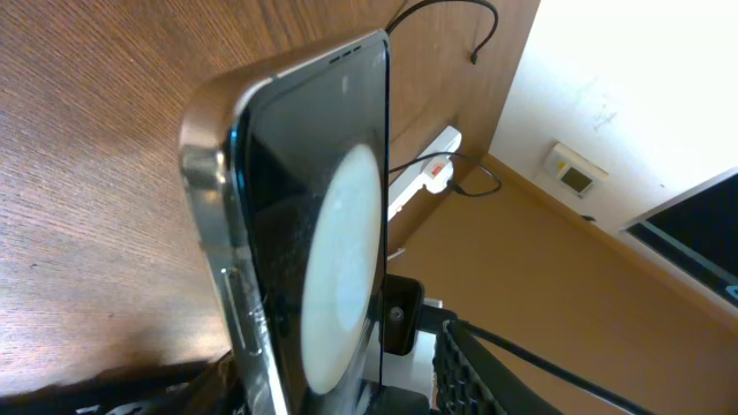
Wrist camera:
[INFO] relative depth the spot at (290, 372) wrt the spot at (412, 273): -90.3 centimetres
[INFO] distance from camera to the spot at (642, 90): 56.7 centimetres
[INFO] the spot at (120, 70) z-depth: 18.8 centimetres
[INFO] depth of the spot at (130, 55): 18.6 centimetres
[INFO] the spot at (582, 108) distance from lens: 68.6 centimetres
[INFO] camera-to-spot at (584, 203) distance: 91.9 centimetres
